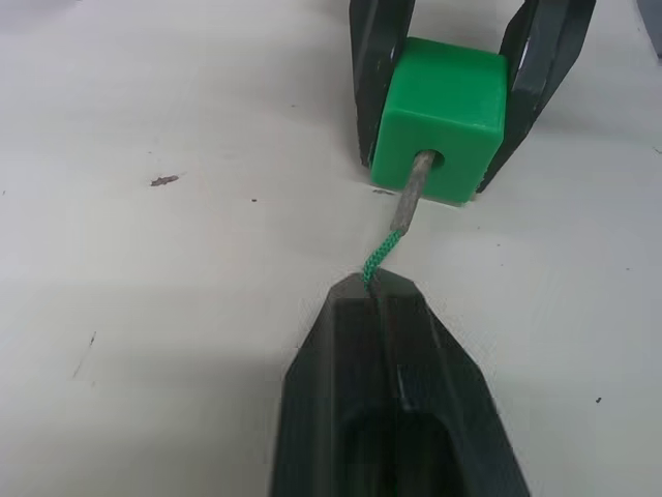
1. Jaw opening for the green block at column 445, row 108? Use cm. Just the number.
2.6
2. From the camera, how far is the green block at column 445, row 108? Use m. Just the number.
0.088
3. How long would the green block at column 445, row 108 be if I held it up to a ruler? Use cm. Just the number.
3.7
